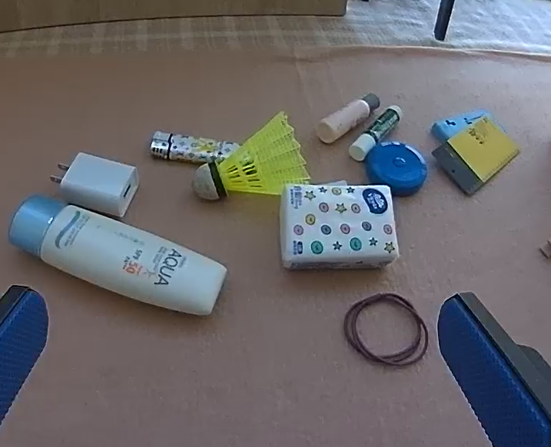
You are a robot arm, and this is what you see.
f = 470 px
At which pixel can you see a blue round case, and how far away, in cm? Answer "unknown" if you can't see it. (396, 170), 37 centimeters
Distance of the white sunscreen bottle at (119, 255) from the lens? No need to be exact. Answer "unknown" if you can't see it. 28 centimeters
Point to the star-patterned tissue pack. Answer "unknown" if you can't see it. (336, 226)
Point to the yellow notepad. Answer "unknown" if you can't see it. (476, 151)
